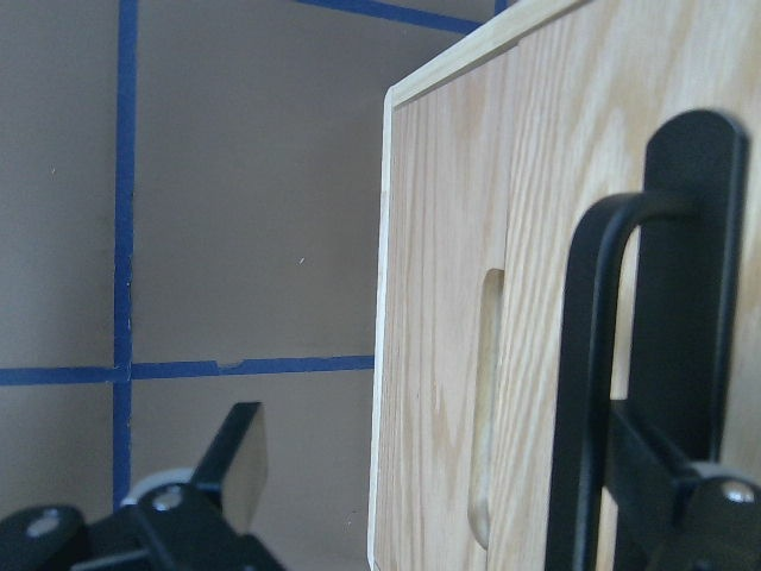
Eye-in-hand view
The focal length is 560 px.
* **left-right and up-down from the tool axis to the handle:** 3.6 centimeters to the right, then 1.8 centimeters up.
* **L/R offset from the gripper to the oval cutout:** 2.8 centimeters to the right.
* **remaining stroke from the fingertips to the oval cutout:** 8.1 centimeters.
